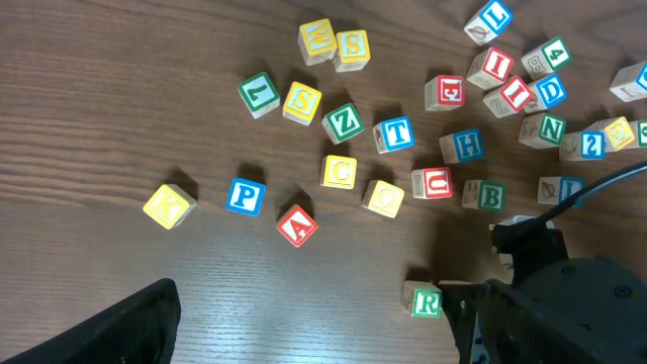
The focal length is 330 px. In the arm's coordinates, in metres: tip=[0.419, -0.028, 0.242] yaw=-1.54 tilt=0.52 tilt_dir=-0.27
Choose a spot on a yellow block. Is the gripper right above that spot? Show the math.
Yellow block: pixel (340, 166)
Where the gripper would land: (286, 226)
Error right in the picture ≈ 0.051 m
Error up in the picture ≈ 0.058 m
Picture right, in the arm's axes = (cos(yaw), sin(yaw)) = (cos(-1.54), sin(-1.54)) = (0.031, -1.000)
Picture up, in the arm's axes = (-sin(yaw), cos(yaw)) = (1.000, 0.031)
Move = error right * picture right + error up * picture up = 0.051 * (0.031, -1.000) + 0.058 * (1.000, 0.031) = (0.060, -0.049) m
Target = tip + move = (0.419, -0.028) + (0.060, -0.049) = (0.479, -0.077) m
Distance to move = sqrt(0.060^2 + (-0.049)^2) = 0.077 m
Lined up (within 0.02 m)? 0.077 >= 0.02, so no
